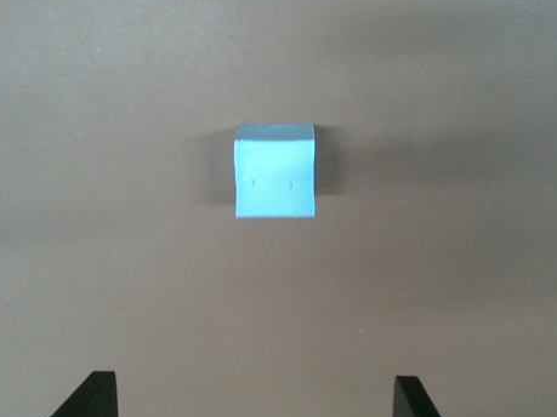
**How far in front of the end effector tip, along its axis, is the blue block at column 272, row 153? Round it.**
Roughly 7 in ahead of the tips.

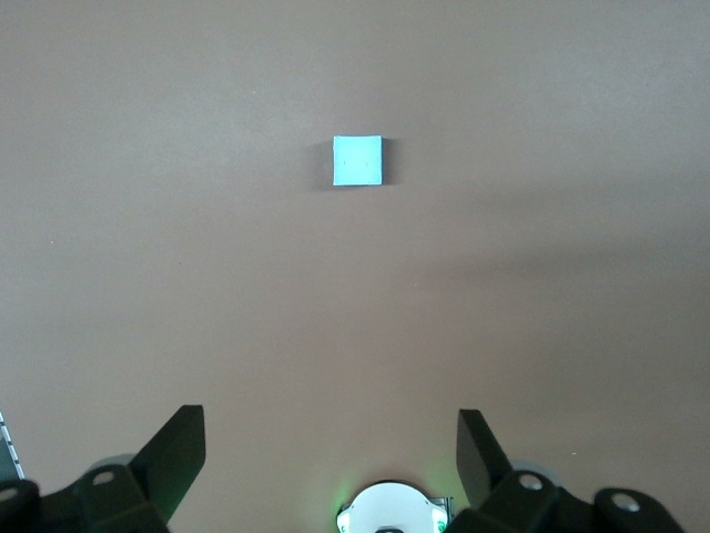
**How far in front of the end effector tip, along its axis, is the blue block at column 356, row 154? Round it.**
Roughly 15 in ahead of the tips.

